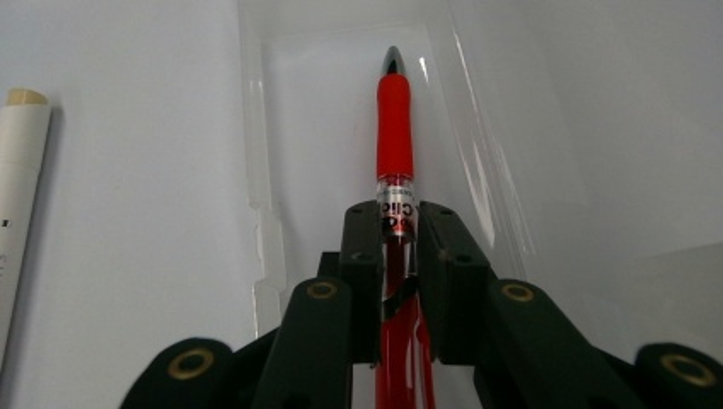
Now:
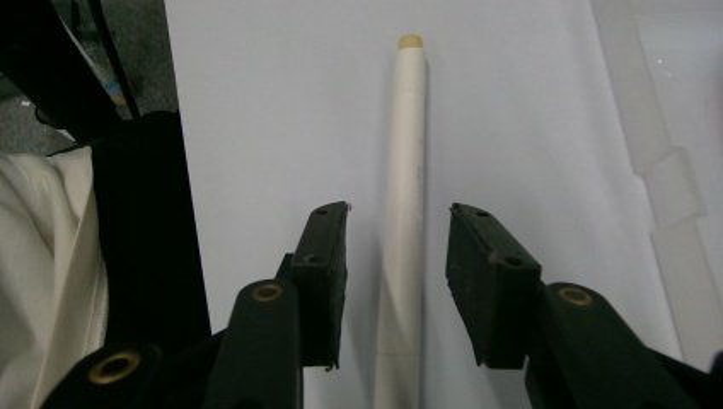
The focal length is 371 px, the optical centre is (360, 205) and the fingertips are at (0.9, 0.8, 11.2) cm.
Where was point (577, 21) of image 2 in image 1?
[234, 48]
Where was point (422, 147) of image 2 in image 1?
[12, 229]
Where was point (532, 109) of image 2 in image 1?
[172, 159]
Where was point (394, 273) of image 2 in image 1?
out of view
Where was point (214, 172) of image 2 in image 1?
out of view
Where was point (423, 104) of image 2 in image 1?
[29, 173]
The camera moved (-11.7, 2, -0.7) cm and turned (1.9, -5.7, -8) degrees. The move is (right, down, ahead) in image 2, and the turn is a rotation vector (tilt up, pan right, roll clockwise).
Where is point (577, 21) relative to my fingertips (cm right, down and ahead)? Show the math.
In image 1: (234, 48)
Lens distortion: small
Without the rotation = (234, 48) rotated by (-1.9, 5.7, 8) degrees = (296, 53)
Parallax in x = 296 - 577 = -281 px
Pixels from centre = 296 - 360 = -64 px
Depth = (focal length · move right - pixels from centre · move ahead) / parallax = (371 · (-11.7) - (-64) · (-0.7)) / (-281) = (-4340.7 - 44.8) / (-281) = -4385.5 / (-281) = 15.6 cm
Right of the camera = (x - centre x) · depth / focal length = (577 - 360) · 15.6 / 371 = 9.1 cm
Down from the camera = (y - centre y) · depth / focal length = (21 - 205) · 15.6 / 371 = -7.7 cm
Offset = (right, down, depth) - fingertips = (9.1, -7.7, 15.6) - (0.9, 0.8, 11.2) = (8.2, -8.5, 4.4) cm
Between the fingers? no
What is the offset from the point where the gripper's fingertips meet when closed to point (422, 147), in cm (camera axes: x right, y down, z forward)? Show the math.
In image 1: (12, 229)
Lens distortion: small
Without the rotation = (12, 229) rotated by (-1.9, 5.7, 8) degrees = (75, 197)
Parallax in x = 75 - 422 = -347 px
Pixels from centre = 75 - 360 = -285 px
Depth = (focal length · move right - pixels from centre · move ahead) / parallax = (371 · (-11.7) - (-285) · (-0.7)) / (-347) = (-4340.7 - 199.5) / (-347) = -4540.2 / (-347) = 13.1 cm
Right of the camera = (x - centre x) · depth / focal length = (422 - 360) · 13.1 / 371 = 2.2 cm
Down from the camera = (y - centre y) · depth / focal length = (147 - 205) · 13.1 / 371 = -2.0 cm
Offset = (right, down, depth) - fingertips = (2.2, -2.0, 13.1) - (0.9, 0.8, 11.2) = (1.3, -2.8, 1.9) cm
Between the fingers? no
